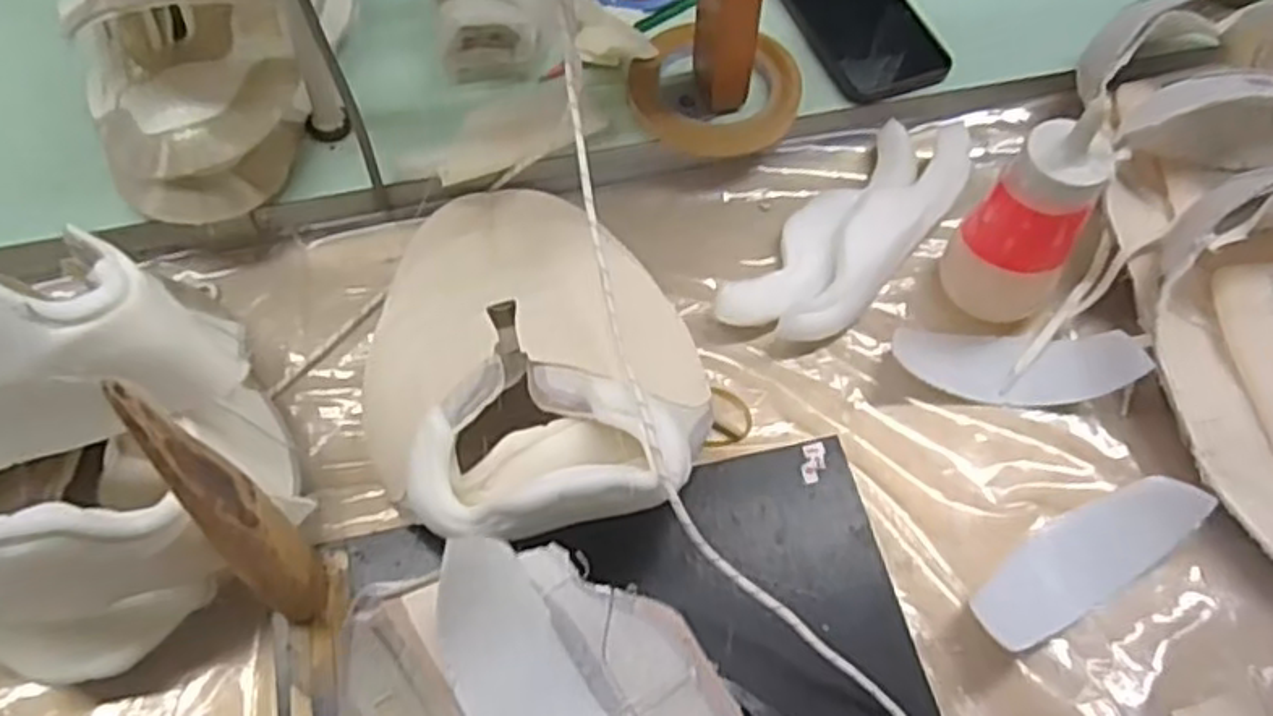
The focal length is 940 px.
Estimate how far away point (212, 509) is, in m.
0.36
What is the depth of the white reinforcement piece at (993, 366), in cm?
54.5
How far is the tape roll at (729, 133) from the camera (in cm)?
62.9
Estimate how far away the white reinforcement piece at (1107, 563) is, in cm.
47.9
